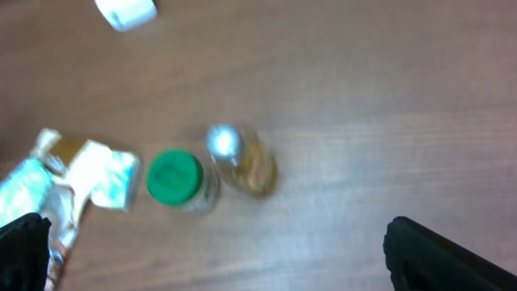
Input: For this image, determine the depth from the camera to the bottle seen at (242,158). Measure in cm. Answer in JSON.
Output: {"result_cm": 31.3}
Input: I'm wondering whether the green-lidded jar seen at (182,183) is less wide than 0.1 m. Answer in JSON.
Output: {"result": true}
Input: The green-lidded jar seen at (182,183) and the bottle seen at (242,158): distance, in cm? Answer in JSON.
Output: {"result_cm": 10.1}
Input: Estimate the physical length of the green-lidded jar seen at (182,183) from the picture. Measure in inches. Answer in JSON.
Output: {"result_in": 3.5}
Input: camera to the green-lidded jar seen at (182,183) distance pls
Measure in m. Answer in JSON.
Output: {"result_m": 0.381}
